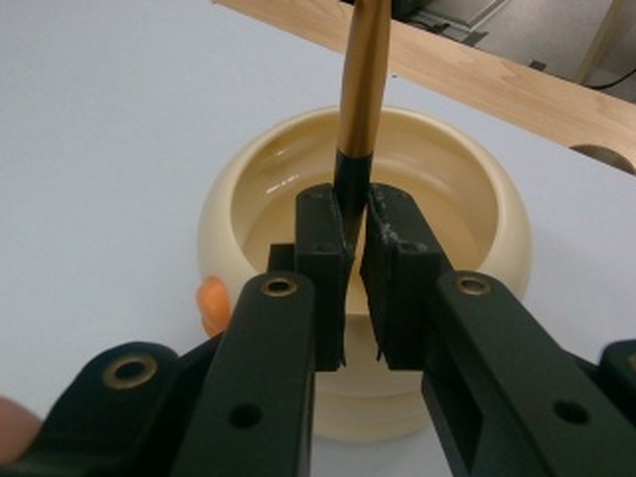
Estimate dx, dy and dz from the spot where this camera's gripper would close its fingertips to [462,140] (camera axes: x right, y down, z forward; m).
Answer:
(0.036, -0.039, 0.028)

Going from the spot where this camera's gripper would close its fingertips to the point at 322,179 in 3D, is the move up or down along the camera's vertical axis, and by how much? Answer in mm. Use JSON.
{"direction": "up", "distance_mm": 30}

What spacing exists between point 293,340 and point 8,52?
0.439 m

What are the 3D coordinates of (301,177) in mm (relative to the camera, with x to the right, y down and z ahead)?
(-6, -23, 167)

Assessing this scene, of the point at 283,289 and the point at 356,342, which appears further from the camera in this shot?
the point at 356,342

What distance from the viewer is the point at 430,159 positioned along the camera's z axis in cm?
15.6

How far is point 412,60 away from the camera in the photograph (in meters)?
0.364

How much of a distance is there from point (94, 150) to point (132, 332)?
145 millimetres

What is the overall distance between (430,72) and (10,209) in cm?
31.7

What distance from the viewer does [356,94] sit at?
87mm

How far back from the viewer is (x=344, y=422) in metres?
0.160

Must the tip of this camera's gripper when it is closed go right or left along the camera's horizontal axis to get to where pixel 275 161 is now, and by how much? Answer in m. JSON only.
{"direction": "left", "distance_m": 0.026}

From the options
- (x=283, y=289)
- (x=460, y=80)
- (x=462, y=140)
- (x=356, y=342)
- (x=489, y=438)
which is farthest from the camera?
(x=460, y=80)

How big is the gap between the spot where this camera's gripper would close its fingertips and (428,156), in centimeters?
6.3

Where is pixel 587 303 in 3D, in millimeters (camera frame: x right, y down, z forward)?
(132, 32, 208)

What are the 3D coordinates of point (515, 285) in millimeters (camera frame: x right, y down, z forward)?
(54, 13, 118)

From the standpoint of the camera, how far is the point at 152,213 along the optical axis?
254 mm

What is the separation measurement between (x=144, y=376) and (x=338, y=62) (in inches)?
12.22

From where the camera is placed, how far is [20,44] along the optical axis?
0.379m

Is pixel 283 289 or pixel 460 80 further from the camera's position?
pixel 460 80

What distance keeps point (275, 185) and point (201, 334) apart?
0.090m

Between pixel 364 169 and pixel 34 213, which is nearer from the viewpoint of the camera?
pixel 364 169

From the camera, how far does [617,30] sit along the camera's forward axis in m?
1.337

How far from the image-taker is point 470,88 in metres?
0.341

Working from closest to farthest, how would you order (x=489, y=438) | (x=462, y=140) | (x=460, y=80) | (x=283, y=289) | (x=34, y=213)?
1. (x=489, y=438)
2. (x=283, y=289)
3. (x=462, y=140)
4. (x=34, y=213)
5. (x=460, y=80)

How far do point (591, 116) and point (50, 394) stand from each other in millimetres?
383

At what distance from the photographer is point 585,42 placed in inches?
58.65
